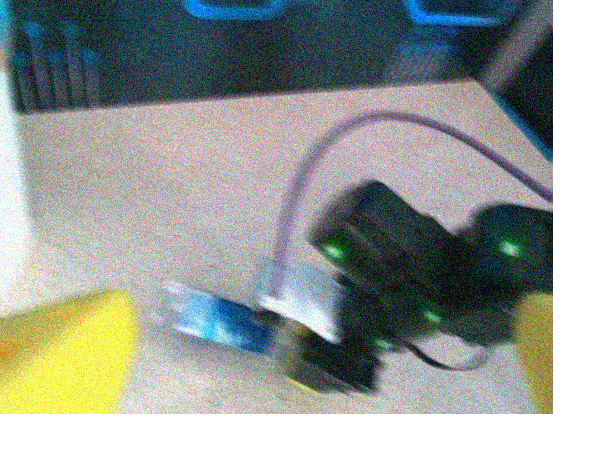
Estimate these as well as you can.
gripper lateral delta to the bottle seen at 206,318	Left by 4.3 inches
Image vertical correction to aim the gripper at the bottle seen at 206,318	Down
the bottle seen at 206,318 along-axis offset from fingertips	9.0 inches
